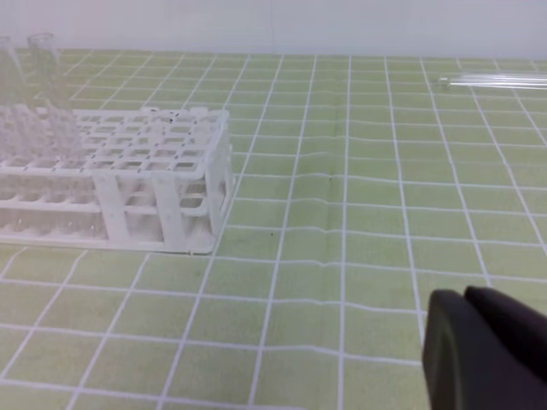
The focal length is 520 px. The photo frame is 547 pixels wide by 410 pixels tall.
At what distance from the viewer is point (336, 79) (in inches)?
25.20

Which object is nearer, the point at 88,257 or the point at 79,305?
the point at 79,305

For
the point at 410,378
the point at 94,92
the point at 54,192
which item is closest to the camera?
the point at 410,378

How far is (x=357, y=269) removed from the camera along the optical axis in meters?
0.35

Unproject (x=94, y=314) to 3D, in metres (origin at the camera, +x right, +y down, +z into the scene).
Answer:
(-0.103, 0.058, 0.318)

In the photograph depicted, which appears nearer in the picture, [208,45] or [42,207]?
[42,207]

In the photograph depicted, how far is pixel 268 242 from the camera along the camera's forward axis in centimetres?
37.4

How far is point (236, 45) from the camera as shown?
74.0cm

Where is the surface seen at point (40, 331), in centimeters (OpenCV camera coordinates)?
(-13.1, 6.6, 30.8)

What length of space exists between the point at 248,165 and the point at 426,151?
165 mm

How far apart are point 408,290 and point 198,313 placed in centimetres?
13.2

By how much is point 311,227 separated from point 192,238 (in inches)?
3.51

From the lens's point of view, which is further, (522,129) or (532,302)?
(522,129)

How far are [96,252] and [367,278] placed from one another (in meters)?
0.19

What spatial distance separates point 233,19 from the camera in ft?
2.37

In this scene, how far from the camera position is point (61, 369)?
0.28 m

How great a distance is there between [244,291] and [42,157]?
0.547 feet

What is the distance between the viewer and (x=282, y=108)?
1.873ft

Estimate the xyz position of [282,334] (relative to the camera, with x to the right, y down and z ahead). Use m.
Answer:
(0.010, 0.067, 0.301)

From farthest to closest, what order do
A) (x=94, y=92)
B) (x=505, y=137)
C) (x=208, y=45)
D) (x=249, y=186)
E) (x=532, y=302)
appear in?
(x=208, y=45) > (x=94, y=92) > (x=505, y=137) > (x=249, y=186) > (x=532, y=302)

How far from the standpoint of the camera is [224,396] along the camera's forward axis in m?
0.27

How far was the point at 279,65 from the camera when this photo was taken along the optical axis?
685 millimetres

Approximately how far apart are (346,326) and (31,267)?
0.21 m
